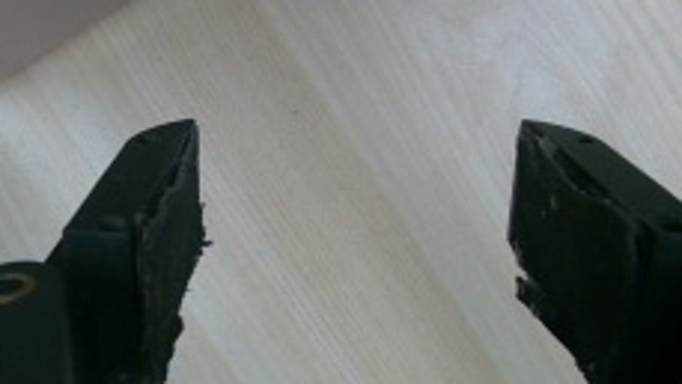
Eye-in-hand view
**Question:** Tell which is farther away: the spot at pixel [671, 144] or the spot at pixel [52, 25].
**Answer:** the spot at pixel [671, 144]

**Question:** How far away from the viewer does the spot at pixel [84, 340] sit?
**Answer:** approximately 7 centimetres

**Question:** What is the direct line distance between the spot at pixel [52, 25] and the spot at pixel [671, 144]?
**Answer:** approximately 22 centimetres

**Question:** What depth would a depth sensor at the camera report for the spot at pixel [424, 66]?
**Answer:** approximately 23 centimetres

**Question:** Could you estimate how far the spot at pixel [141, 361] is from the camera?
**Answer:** approximately 8 centimetres

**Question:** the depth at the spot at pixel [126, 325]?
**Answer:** approximately 7 centimetres

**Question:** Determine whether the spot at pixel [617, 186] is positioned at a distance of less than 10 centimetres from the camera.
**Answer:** yes

